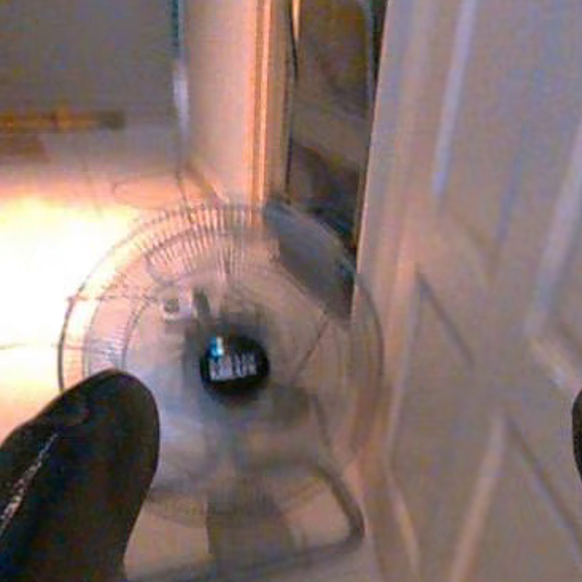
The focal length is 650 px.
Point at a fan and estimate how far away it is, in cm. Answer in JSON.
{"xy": [234, 306], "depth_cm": 88.2}
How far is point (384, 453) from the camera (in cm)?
97.5
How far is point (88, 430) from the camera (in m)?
0.08
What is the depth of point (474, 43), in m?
0.65
